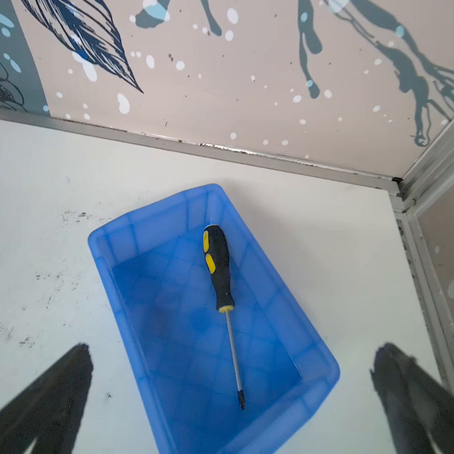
State whether the screwdriver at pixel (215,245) appears left or right of the gripper.
Answer:
left
Checking: how far is the screwdriver from my camera right now? (in m)
Answer:
0.296
